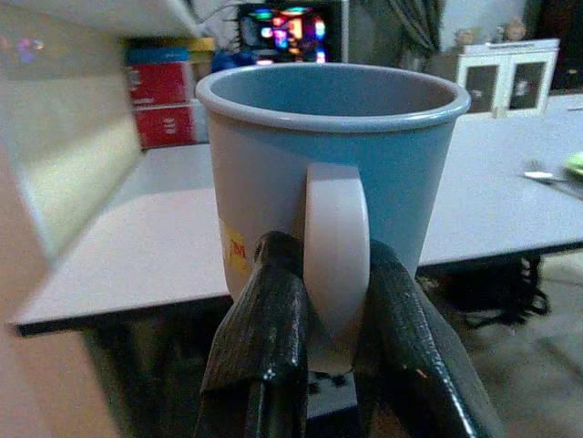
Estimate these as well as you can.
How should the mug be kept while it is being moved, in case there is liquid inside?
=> Upright and level, moved slowly
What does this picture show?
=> A black gripper holds a pale mug by its handle in front of a white table, with red boxes, a lit screen and a small white cabinet in the background.
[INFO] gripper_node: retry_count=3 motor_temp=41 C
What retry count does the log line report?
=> 3 retries
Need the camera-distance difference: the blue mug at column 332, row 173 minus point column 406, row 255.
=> Looks like -3.7cm.
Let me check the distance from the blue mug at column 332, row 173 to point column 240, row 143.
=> The distance is about 2.8cm.
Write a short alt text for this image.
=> A gripper grasping a mug by the handle near a white table.
